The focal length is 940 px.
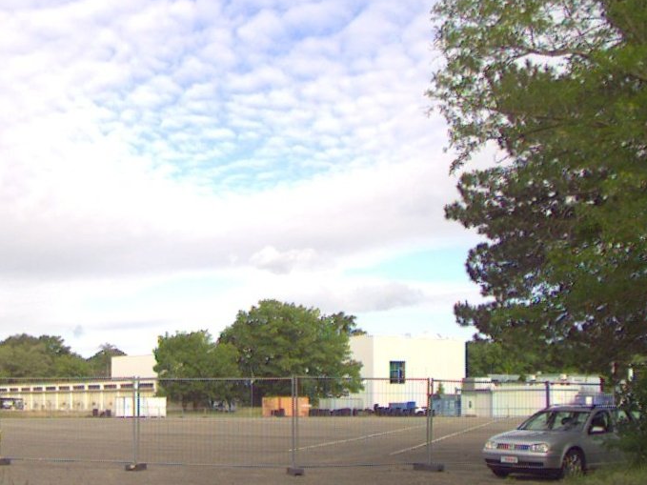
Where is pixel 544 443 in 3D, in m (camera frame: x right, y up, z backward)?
(4.15, -3.79, -19.22)

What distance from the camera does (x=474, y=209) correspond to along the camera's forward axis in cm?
2542

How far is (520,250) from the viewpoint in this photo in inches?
959

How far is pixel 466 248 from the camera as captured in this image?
25.3 metres

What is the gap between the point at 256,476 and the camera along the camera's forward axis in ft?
57.7

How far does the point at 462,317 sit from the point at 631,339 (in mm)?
3856

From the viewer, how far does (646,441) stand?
57.9ft

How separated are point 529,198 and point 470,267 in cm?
336

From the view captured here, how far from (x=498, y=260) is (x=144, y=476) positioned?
13.0 m

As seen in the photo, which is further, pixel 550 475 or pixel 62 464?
pixel 62 464

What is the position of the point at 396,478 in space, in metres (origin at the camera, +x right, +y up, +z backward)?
(1.34, -4.25, -17.91)

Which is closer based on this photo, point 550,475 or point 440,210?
point 550,475

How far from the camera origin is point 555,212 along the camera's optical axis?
82.8 ft

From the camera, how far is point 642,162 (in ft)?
48.4

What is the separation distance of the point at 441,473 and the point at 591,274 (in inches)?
182

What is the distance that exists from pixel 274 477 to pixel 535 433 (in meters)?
5.31

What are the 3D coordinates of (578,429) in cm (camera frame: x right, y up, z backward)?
(496, -366, -2001)

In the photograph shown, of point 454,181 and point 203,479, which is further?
point 454,181

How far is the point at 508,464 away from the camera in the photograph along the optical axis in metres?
19.5

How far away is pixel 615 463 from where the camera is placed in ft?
57.6

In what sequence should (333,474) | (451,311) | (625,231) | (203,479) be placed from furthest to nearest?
(451,311) → (333,474) → (203,479) → (625,231)

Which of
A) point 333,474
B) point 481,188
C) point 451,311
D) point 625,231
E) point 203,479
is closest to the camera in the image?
point 625,231

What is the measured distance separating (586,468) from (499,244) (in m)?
7.83
